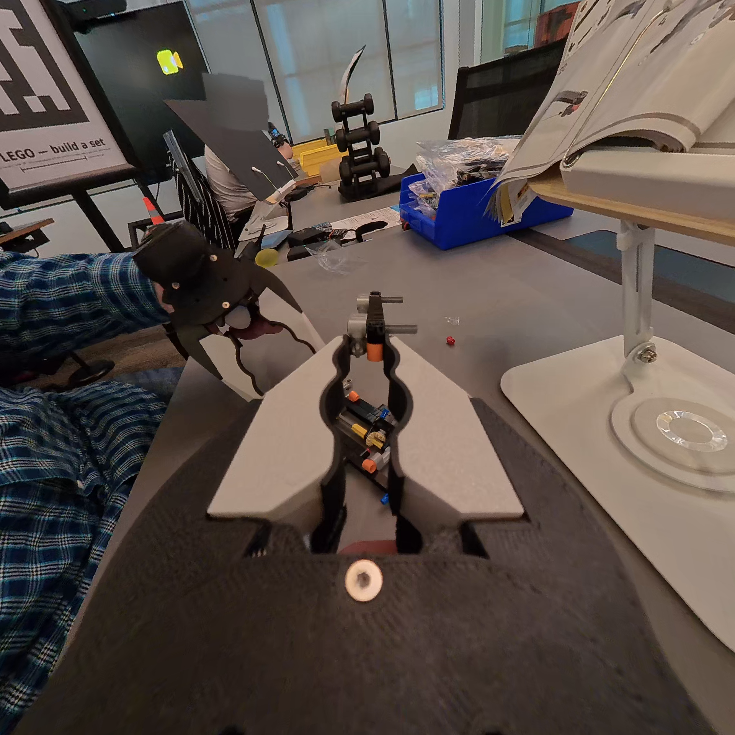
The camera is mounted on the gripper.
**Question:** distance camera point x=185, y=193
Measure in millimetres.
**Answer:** 1699 mm

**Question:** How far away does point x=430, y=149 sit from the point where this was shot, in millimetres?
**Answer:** 576 mm

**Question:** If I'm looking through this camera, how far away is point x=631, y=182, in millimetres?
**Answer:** 151 mm

